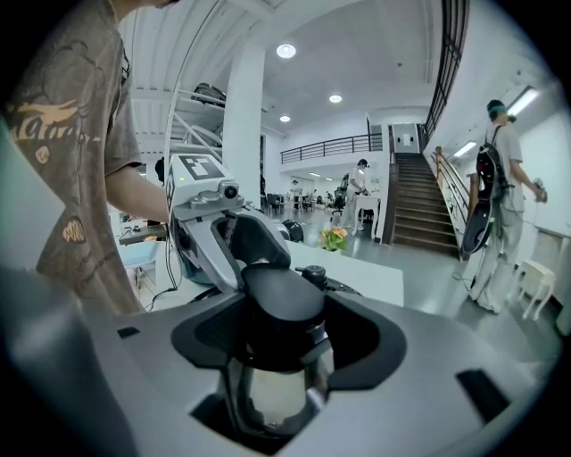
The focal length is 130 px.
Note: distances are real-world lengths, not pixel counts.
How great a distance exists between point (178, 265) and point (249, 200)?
2.468 feet

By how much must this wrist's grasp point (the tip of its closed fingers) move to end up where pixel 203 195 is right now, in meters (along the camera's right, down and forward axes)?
(-0.097, -0.092, 0.046)

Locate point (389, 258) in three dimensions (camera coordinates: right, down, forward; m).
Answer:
(1.342, 0.422, 1.466)

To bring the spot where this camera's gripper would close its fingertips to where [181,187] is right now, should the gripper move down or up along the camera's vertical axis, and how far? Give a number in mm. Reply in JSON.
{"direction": "up", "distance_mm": 96}

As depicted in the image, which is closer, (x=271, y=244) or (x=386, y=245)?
(x=271, y=244)

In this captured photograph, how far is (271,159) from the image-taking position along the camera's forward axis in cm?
682.6

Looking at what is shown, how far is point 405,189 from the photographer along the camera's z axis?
2.62 meters

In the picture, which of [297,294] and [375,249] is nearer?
[297,294]

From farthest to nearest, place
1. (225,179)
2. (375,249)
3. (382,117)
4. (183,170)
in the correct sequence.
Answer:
(382,117) → (375,249) → (225,179) → (183,170)

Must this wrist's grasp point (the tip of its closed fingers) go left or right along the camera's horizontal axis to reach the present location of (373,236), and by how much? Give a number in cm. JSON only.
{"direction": "right", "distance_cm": 158.5}

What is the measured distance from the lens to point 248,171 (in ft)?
3.34

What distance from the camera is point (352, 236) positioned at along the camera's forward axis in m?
2.41

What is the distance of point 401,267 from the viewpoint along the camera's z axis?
1.23m

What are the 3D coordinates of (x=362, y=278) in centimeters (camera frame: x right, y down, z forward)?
(24.3, 16.5, 37.6)

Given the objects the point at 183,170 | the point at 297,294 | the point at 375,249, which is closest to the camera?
the point at 297,294

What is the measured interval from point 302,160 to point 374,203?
5.55 m

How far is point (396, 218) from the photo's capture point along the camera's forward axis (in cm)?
212.6

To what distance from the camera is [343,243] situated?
1.310ft

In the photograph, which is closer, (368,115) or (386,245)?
(386,245)

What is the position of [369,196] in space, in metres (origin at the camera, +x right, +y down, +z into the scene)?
(1.490, -0.518, 2.136)

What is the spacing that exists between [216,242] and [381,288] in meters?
0.43

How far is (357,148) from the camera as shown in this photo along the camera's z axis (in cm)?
517.6

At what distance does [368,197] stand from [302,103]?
5.76 m

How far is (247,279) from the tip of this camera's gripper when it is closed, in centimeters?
2.8

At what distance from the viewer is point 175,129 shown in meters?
1.11

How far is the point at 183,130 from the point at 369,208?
3.04m

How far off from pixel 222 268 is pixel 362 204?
8.514 ft
